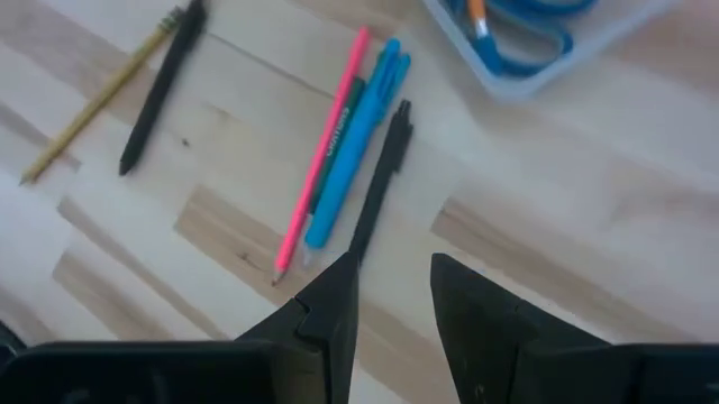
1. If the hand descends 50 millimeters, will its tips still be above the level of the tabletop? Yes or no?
yes
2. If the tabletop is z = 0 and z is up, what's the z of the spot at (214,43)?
0 millimeters
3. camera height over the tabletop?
215 millimeters
